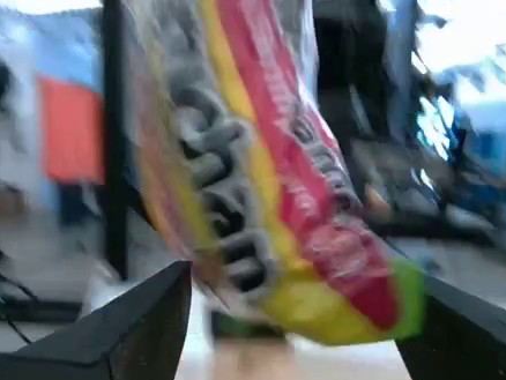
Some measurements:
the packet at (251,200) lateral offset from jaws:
Left 0.011m
